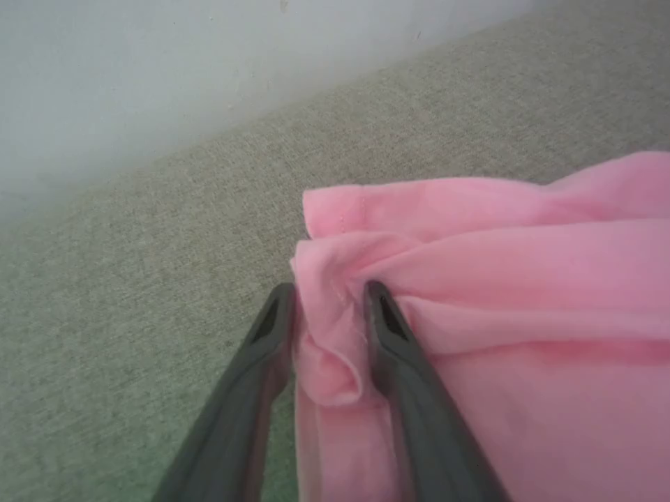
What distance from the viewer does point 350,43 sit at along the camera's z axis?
0.258 metres

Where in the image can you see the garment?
(526, 313)

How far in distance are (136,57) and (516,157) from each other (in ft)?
0.732

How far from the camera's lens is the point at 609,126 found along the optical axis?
139mm

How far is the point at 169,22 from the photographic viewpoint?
0.197 meters

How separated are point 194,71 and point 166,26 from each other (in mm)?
33

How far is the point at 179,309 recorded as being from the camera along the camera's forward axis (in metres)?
0.113

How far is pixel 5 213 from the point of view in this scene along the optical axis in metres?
0.260

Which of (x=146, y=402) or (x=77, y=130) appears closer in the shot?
(x=146, y=402)

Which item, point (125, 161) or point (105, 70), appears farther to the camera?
point (125, 161)

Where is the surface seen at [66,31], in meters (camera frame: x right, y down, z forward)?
(-0.146, -0.119, 0.179)

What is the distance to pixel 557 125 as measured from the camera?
0.464 feet

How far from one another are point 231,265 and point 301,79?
0.205m

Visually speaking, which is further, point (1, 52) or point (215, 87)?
point (215, 87)

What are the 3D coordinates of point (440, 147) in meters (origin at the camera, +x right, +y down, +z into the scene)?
(0.045, -0.044, 0.144)

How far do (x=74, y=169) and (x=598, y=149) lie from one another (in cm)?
32.8

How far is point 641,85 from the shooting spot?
15.3 cm

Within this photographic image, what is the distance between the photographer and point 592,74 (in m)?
0.158
